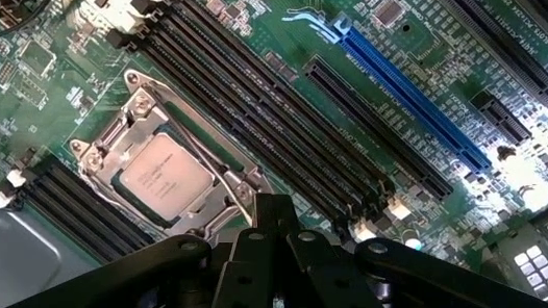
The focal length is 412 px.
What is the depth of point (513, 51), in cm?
16.3
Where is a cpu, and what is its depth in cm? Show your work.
Location: (162, 178)
Opposite edges: (138, 154), (192, 203)
Apparent size = sqrt((192 - 138)^2 + (203 - 154)^2) = 73 px
Actual size ≈ 3.9 cm
Depth = focal length * actual size / apparent size = 412 * 3.9 / 73 = 22.0 cm
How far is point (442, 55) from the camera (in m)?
0.178
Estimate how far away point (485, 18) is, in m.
0.160
